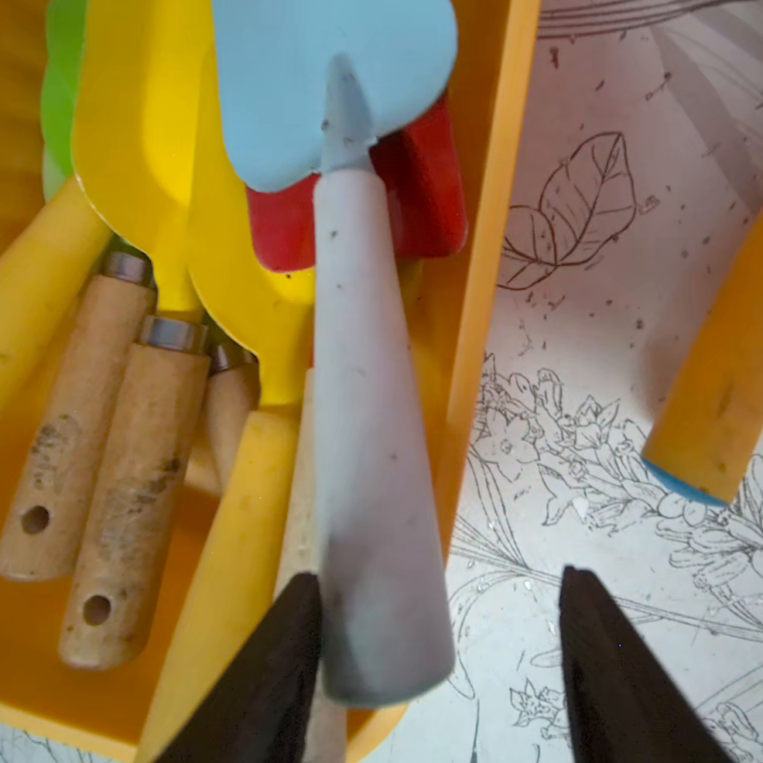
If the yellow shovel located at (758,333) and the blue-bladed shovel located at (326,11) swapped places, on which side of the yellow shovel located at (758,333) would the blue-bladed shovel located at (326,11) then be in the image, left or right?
right
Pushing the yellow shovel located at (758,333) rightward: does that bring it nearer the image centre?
no
